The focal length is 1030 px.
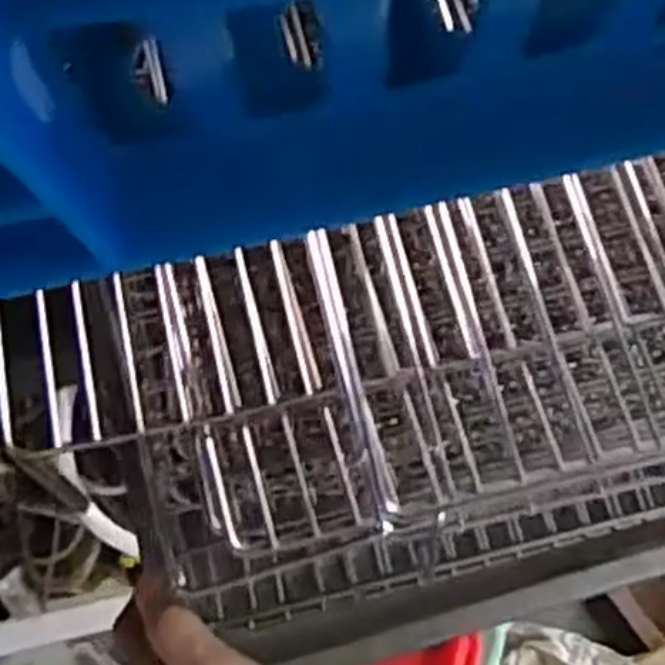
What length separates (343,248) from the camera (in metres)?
0.381

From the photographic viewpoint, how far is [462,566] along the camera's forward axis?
17.67 inches

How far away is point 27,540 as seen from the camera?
3.215 feet

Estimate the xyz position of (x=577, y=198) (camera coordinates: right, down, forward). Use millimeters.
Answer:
(91, -50, 381)

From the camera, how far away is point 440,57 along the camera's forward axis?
11.1 centimetres

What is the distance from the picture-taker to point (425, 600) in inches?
17.74

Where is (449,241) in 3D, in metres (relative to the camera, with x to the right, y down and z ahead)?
(0.044, -0.035, 0.382)

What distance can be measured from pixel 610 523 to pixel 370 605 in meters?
0.110

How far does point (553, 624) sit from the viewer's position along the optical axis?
126.2 centimetres

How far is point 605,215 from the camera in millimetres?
407

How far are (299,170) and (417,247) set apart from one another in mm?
272

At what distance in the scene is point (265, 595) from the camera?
1.487 ft

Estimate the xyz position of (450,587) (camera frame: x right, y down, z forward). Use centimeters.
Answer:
(5.2, 11.0, 45.1)

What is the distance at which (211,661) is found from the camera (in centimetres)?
37.6
